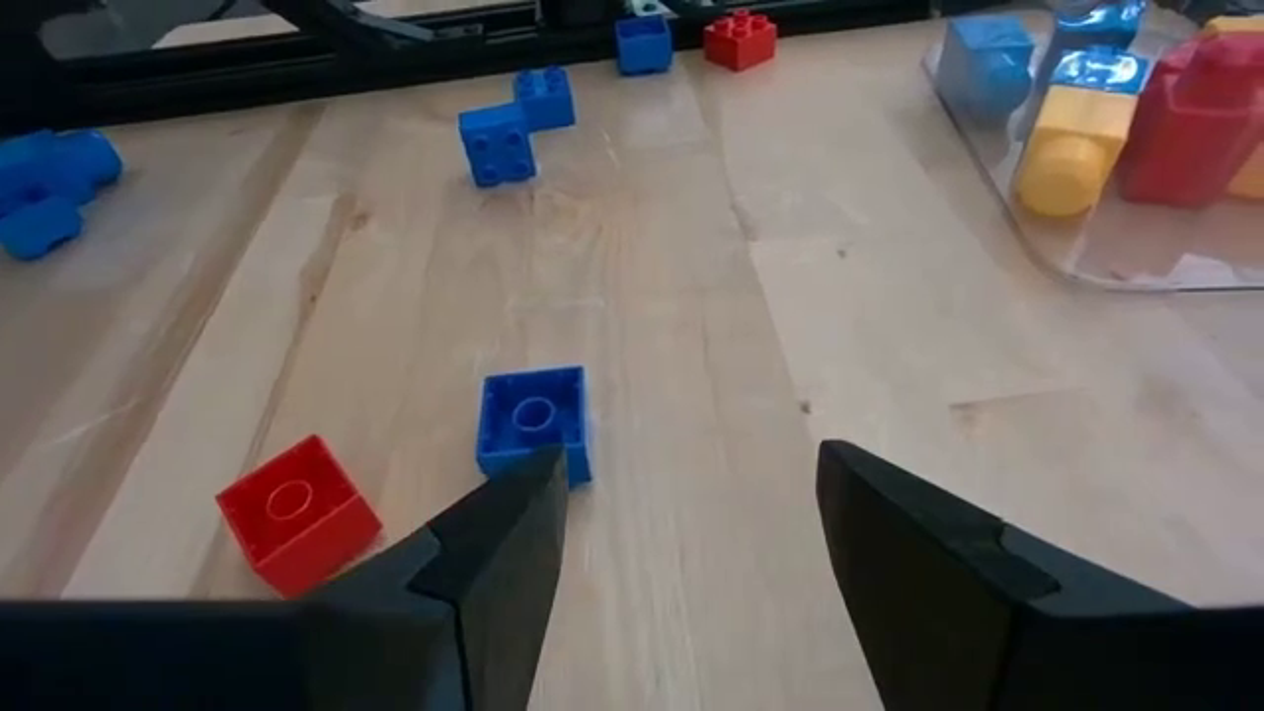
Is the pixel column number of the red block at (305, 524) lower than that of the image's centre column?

Yes.

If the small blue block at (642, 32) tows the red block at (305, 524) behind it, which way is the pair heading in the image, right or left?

Right.

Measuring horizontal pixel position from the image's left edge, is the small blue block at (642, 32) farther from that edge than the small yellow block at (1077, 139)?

No.

